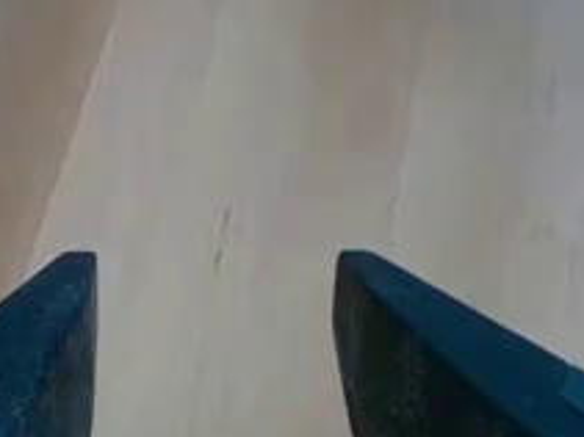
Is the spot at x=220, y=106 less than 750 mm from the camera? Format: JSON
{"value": true}
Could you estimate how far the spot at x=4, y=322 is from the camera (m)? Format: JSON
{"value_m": 0.081}
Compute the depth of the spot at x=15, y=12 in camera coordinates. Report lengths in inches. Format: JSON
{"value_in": 15.4}
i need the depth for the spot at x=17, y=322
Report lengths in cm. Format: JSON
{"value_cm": 8.1}
